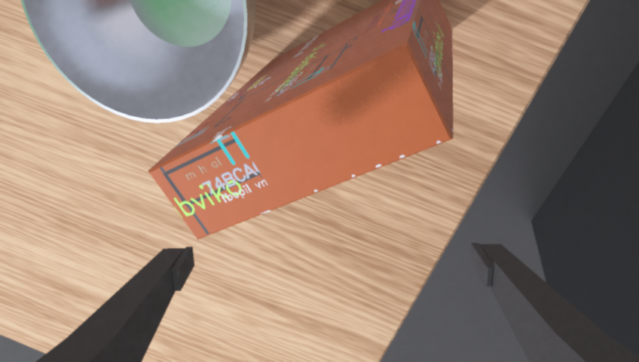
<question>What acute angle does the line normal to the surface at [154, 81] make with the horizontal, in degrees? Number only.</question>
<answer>33</answer>
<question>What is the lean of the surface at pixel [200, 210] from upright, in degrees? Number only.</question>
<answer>90</answer>
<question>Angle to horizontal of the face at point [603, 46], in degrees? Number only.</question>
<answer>0</answer>
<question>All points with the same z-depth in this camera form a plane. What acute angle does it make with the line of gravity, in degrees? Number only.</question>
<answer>59</answer>
